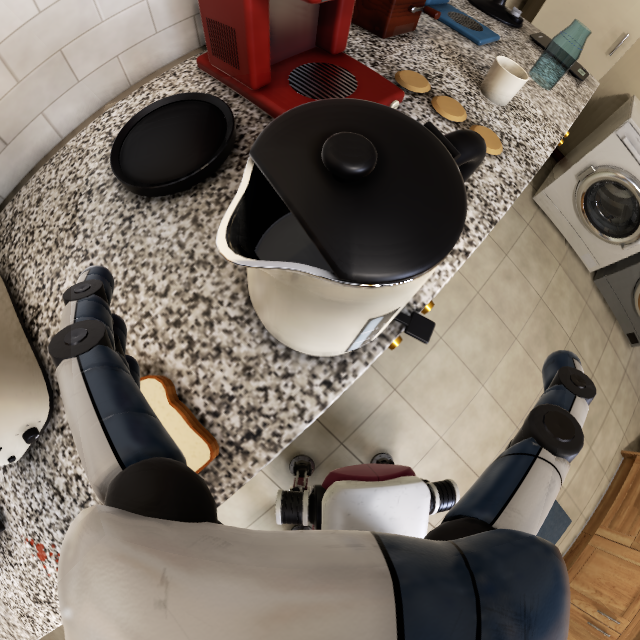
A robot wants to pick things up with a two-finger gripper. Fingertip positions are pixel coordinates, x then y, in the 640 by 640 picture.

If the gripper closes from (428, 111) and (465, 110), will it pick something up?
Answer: Yes

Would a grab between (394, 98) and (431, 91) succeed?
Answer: No

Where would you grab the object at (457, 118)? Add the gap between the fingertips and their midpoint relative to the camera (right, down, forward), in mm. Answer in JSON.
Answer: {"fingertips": [[439, 94], [462, 130]], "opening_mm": 89, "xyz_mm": [216, -345, 416]}

